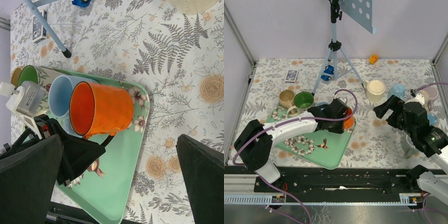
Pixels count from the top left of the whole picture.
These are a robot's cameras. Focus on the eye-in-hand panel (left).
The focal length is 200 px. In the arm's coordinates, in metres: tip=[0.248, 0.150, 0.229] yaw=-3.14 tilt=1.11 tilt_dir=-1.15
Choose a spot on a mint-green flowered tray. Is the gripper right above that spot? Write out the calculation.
Mint-green flowered tray: pixel (125, 186)
Going straight down, the gripper lands at: (209, 134)
Offset right in the picture ≈ -0.168 m
Offset up in the picture ≈ -0.107 m
Picture right, in the arm's axes = (cos(yaw), sin(yaw)) = (cos(-3.14), sin(-3.14)) = (-1.000, -0.002)
Picture up, in the arm's axes = (-sin(yaw), cos(yaw)) = (0.002, -1.000)
Move = offset right * picture right + offset up * picture up = -0.168 * (-1.000, -0.002) + (-0.107) * (0.002, -1.000) = (0.168, 0.107) m
Goal = tip + move = (0.248, 0.150) + (0.168, 0.107) = (0.416, 0.257) m
Distance to move = sqrt(0.168^2 + 0.107^2) = 0.199 m
Lined up (within 0.02 m)? 0.199 >= 0.02, so no
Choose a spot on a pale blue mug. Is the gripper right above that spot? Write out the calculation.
Pale blue mug: pixel (60, 95)
Going straight down, the gripper lands at: (209, 134)
Offset right in the picture ≈ -0.296 m
Offset up in the picture ≈ 0.087 m
Picture right, in the arm's axes = (cos(yaw), sin(yaw)) = (cos(-3.14), sin(-3.14)) = (-1.000, -0.002)
Picture up, in the arm's axes = (-sin(yaw), cos(yaw)) = (0.002, -1.000)
Move = offset right * picture right + offset up * picture up = -0.296 * (-1.000, -0.002) + 0.087 * (0.002, -1.000) = (0.296, -0.086) m
Goal = tip + move = (0.248, 0.150) + (0.296, -0.086) = (0.544, 0.064) m
Distance to move = sqrt(0.296^2 + (-0.086)^2) = 0.308 m
Lined up (within 0.02 m)? 0.308 >= 0.02, so no
